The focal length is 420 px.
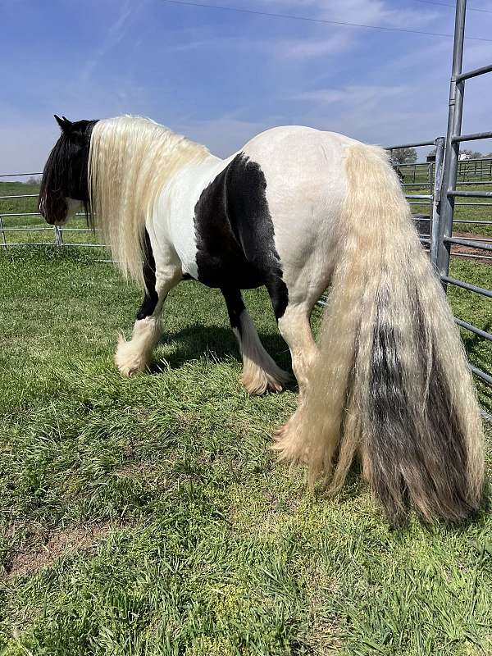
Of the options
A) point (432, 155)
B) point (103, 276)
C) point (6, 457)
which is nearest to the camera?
point (6, 457)

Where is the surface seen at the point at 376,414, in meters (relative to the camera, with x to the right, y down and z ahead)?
(0.56, 0.37, 1.79)

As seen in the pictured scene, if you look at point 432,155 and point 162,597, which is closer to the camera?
point 162,597

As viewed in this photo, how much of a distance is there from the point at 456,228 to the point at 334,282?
1069cm

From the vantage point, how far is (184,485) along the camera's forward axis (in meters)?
2.17

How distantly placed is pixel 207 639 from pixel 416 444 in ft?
3.63

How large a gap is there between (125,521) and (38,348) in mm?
2447

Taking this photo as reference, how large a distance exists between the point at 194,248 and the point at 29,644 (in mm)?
1967

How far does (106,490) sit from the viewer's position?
214 centimetres

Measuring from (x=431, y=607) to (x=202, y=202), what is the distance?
7.01 ft

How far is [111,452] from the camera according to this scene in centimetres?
240

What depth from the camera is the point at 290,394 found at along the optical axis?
309cm

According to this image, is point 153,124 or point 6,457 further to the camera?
point 153,124

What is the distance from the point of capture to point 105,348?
3.85 m

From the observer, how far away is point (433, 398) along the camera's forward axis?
5.95ft

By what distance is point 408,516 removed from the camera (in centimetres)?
190

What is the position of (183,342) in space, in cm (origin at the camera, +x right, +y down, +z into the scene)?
(-61, 14, 404)

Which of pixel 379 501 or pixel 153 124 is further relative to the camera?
pixel 153 124

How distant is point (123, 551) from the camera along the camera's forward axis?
184 centimetres

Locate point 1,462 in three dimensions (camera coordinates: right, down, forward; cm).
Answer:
(-138, 76, 235)

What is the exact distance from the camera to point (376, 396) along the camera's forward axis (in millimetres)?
1778

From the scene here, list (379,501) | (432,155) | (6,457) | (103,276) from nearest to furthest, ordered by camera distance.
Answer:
(379,501) < (6,457) < (432,155) < (103,276)

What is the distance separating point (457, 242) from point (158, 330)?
223 cm
